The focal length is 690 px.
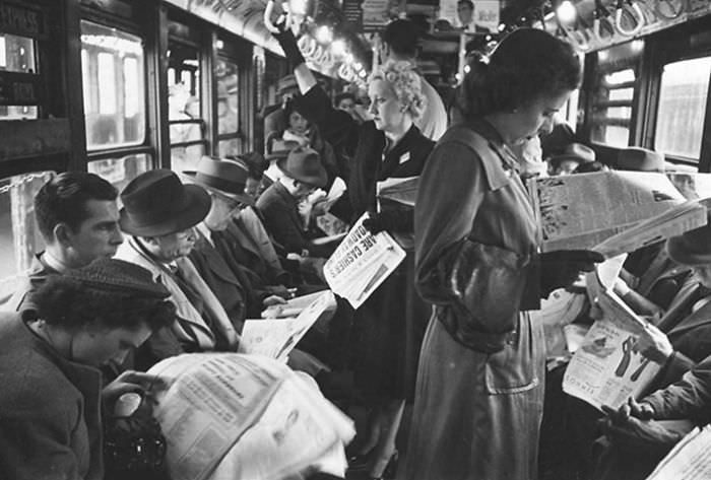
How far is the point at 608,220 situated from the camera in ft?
5.33

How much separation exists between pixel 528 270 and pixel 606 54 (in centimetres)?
603

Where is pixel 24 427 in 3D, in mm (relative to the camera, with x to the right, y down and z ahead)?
(-579, 329, 1200)

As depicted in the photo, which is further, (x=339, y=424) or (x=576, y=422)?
(x=576, y=422)

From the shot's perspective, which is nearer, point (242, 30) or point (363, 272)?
point (363, 272)

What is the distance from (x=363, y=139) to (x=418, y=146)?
284mm

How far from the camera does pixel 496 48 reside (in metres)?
1.60

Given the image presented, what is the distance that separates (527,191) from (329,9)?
24.2 ft

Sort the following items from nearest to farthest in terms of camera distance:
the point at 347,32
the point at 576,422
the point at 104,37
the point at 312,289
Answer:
the point at 576,422, the point at 104,37, the point at 312,289, the point at 347,32

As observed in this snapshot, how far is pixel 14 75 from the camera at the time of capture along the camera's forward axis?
2311 mm

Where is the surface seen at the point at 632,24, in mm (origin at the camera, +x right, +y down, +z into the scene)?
(2271, -1767, 5621)

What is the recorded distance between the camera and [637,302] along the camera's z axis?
2752 millimetres

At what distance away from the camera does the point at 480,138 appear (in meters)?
1.57

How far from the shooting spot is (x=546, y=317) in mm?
2918

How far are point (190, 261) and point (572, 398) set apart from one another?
1662 mm

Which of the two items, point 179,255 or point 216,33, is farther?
point 216,33

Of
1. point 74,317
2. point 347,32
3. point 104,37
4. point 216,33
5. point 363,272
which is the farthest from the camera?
point 347,32

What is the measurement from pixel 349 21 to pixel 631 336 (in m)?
7.76

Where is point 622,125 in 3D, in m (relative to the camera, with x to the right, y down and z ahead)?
(2.46, -1.06, 6.32)

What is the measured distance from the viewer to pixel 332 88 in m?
14.3

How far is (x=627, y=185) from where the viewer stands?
5.55 ft

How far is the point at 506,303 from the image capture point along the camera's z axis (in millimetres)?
1552

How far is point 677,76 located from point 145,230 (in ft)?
14.2
